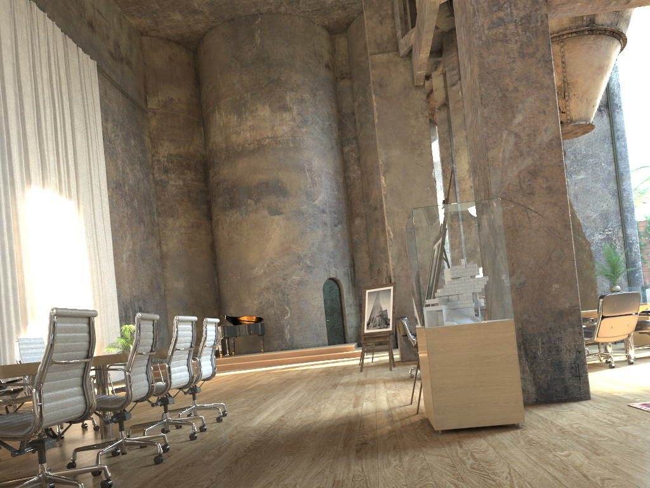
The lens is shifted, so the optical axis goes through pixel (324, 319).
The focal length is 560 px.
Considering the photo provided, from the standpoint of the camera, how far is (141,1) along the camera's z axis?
1731 cm

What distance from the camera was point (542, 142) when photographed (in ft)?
15.2

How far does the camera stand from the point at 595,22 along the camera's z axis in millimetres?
8331

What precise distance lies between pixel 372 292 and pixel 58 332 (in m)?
7.73

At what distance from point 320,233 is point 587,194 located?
9529mm

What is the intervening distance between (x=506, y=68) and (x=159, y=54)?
705 inches

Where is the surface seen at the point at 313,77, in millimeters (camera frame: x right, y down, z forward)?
(-402, -8271, 19111)

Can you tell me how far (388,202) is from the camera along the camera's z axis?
38.3 feet

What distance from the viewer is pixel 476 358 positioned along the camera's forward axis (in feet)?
12.3

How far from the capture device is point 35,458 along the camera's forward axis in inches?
175

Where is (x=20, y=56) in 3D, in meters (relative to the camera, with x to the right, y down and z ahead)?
(-6.34, -5.46, 11.61)

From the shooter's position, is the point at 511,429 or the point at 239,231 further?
the point at 239,231

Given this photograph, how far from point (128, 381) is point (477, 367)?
2305mm

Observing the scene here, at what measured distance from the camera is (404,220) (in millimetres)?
11623

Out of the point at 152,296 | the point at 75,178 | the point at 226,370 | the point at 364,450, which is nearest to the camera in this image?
the point at 364,450

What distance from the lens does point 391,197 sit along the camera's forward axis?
1166 cm

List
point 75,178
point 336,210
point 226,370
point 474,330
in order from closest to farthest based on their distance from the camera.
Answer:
point 474,330
point 75,178
point 226,370
point 336,210

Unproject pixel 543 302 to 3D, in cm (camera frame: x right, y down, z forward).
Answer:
(180, -14, 460)

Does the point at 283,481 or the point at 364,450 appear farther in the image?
the point at 364,450

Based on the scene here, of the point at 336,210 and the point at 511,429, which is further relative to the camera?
the point at 336,210

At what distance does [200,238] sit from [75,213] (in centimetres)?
678

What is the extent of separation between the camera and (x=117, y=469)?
3.71 meters

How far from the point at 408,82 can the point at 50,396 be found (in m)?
10.8
